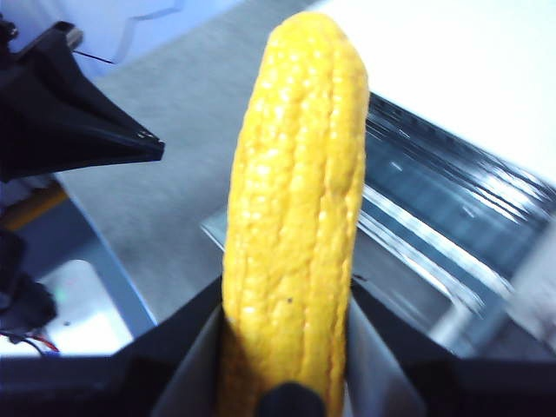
Q: So how far is the spot at 215,20 from the corn @ 295,174? I need it in centimeters.
A: The distance separating the spot at 215,20 and the corn @ 295,174 is roughly 82.9 centimetres.
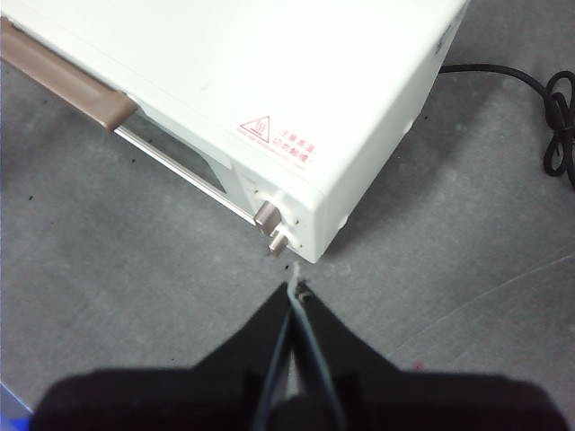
Q: So how far is the beige handle @ 63,75 from the spot at 404,147? I need it in centimeters.
A: The distance separating the beige handle @ 63,75 and the spot at 404,147 is roughly 33.4 centimetres.
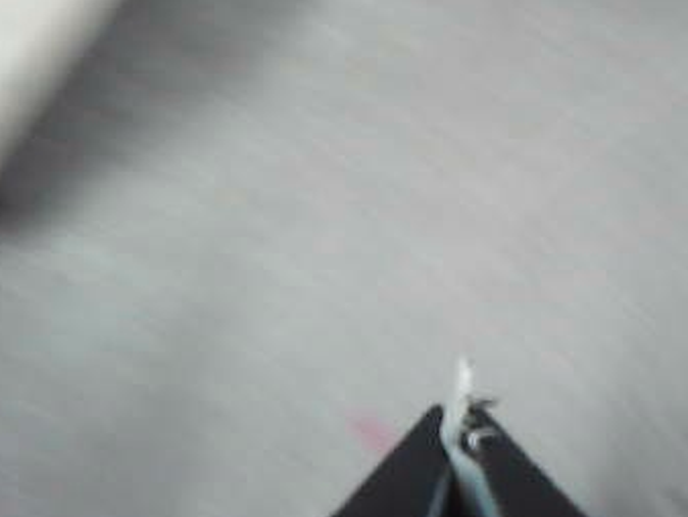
Q: So how far is the spot at 80,419 from the spot at 154,250? I need it in centimeters.
A: The distance separating the spot at 80,419 and the spot at 154,250 is roughly 6.0 centimetres.
